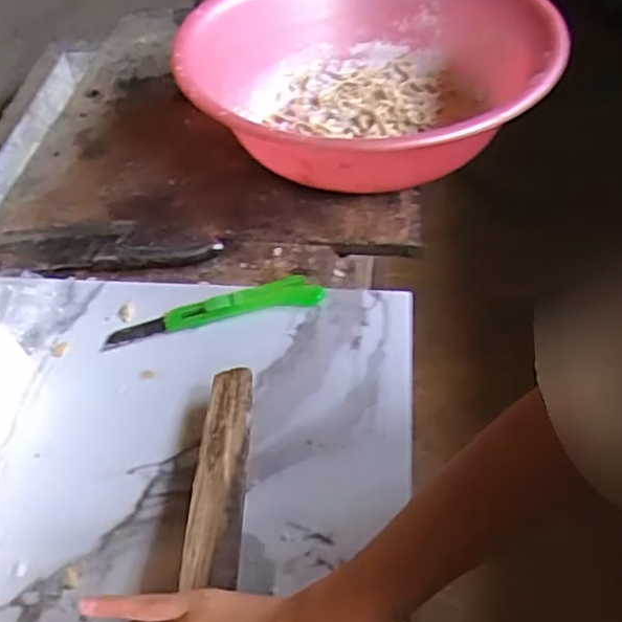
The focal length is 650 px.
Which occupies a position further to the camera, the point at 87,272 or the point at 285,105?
the point at 285,105

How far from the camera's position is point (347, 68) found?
85.8cm

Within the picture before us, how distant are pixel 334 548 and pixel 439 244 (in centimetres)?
32.1

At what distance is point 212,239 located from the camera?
65.1 centimetres

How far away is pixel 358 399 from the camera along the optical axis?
52.2cm

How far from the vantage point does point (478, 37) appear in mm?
828

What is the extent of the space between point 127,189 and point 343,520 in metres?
0.455

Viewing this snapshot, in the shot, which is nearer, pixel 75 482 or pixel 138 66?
pixel 75 482

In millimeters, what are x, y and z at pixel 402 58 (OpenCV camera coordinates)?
(124, -342, 871)

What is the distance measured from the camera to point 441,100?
0.811m

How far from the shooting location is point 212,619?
14.55 inches

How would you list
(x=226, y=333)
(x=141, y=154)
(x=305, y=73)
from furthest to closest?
(x=305, y=73)
(x=141, y=154)
(x=226, y=333)

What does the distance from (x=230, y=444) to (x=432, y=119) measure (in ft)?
1.595

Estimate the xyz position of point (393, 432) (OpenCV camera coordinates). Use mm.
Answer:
(62, 92, 499)

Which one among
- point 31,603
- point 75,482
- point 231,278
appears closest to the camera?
point 31,603

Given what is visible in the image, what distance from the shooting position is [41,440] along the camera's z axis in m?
0.515

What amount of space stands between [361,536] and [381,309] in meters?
0.201

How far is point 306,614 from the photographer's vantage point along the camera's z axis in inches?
14.57

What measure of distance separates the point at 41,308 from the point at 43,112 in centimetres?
184.1

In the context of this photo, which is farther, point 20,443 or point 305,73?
point 305,73

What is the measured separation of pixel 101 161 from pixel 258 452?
17.67 inches

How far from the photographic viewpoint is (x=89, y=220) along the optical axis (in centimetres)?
70.5

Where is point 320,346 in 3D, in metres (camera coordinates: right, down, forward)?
(0.008, 0.030, 0.560)
